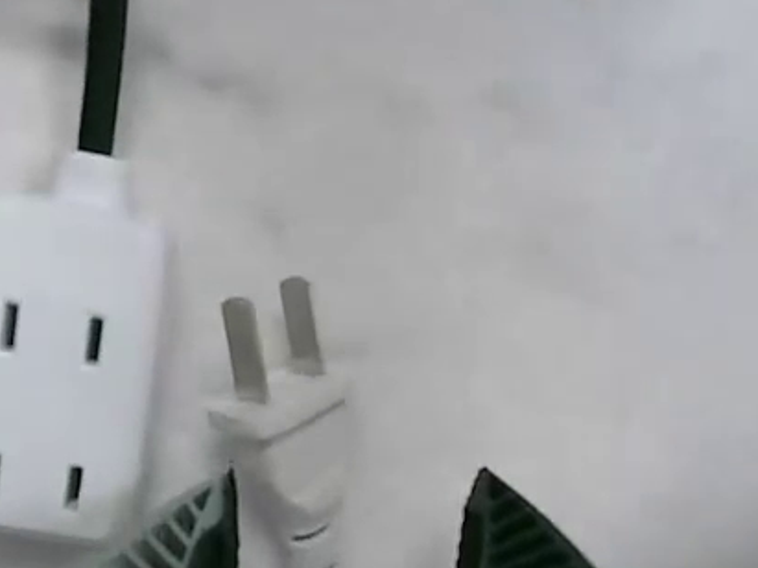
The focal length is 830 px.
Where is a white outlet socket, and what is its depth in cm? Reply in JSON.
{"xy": [52, 364], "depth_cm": 13.6}
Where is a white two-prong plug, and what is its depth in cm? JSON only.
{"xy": [283, 419], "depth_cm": 13.7}
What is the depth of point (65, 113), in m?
0.134
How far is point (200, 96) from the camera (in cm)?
13.5
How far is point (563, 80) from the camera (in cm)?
13.7
